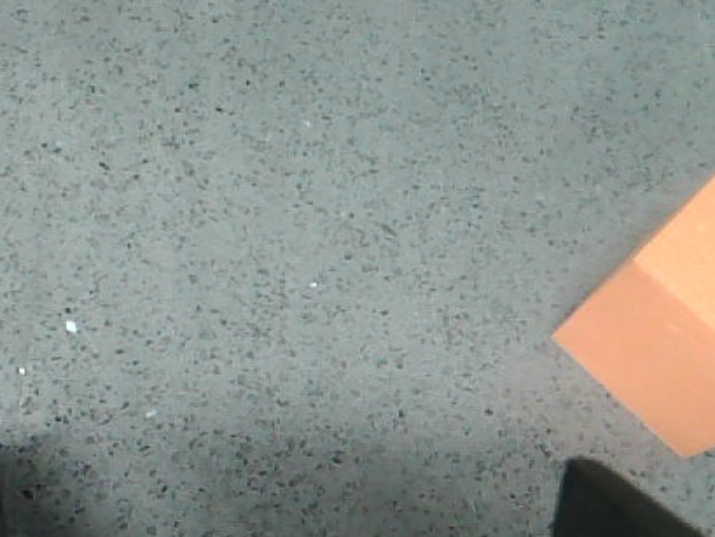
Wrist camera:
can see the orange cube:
Yes
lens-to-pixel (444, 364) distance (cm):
29.9
